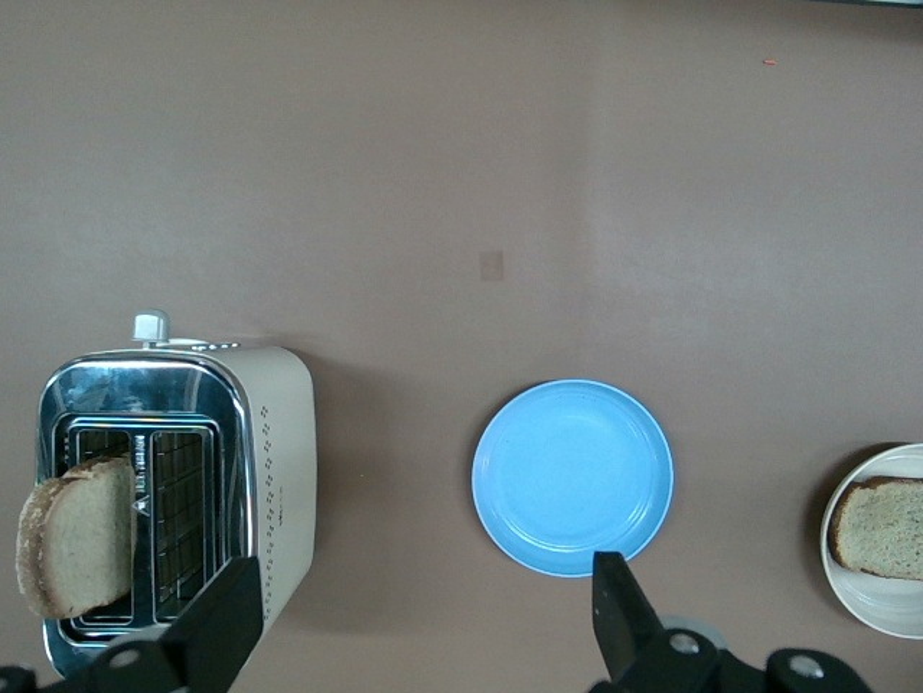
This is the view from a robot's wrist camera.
The forward distance from the fingertips along the gripper's axis to the slice @ (75, 542) is 20 centimetres.
In the pointing direction, the distance still to close between the jaws and the toaster @ (209, 419) is 22 centimetres.
Relative to my fingers, the toaster @ (209, 419) is on my left.
In this image, the blue plate @ (571, 477) sits on the gripper's right.
The image puts the blue plate @ (571, 477) at a depth of 57 centimetres.
